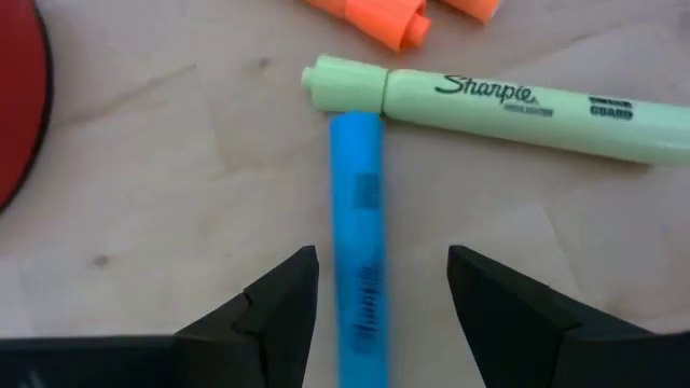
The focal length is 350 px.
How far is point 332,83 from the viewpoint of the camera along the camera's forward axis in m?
0.12

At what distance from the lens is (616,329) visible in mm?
58

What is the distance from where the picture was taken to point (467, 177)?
0.408 feet

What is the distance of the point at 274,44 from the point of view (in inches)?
5.35

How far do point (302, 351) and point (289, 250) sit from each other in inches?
1.91

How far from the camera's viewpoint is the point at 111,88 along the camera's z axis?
0.466 ft

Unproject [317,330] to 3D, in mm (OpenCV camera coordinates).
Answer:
(-11, 48, 126)

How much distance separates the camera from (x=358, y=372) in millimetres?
107

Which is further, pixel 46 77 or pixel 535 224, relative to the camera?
pixel 46 77

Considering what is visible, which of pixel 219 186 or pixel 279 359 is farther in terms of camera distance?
pixel 219 186

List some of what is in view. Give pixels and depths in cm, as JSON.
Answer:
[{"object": "blue marker", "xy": [356, 216], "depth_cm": 11.0}, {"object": "green marker", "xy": [496, 106], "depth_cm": 11.0}]

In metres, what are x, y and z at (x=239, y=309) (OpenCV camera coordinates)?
(-0.021, 0.022, 0.067)

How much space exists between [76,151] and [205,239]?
6.8 centimetres

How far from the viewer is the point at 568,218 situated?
0.12 m

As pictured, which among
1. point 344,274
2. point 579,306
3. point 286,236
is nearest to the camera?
point 579,306

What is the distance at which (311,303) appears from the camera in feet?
0.30

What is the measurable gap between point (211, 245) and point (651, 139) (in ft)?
0.49

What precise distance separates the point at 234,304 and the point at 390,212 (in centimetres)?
7.0
